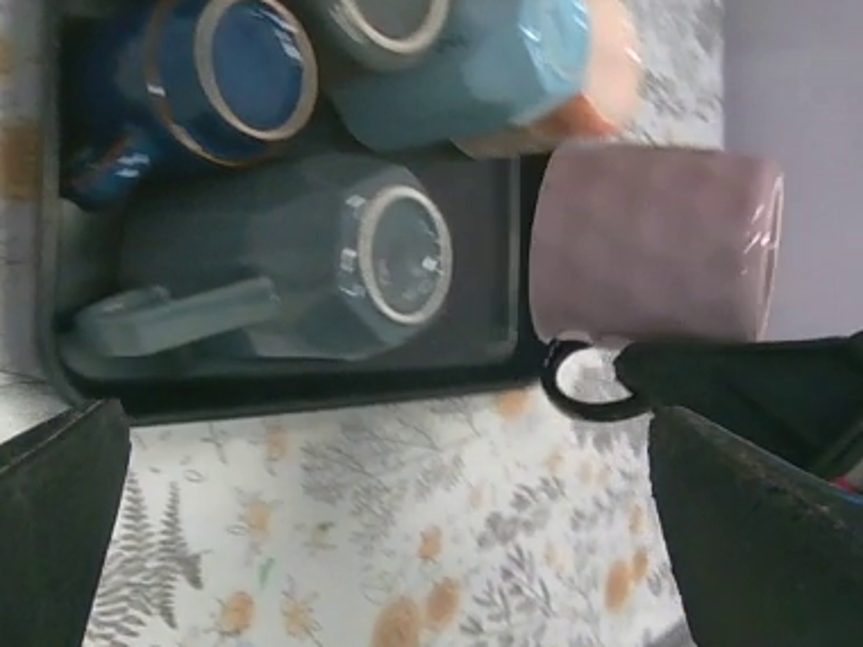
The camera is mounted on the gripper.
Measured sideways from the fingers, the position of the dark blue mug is 64 mm left.
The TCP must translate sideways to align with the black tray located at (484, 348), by 55 mm right.
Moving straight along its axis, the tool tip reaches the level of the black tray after 245 mm.
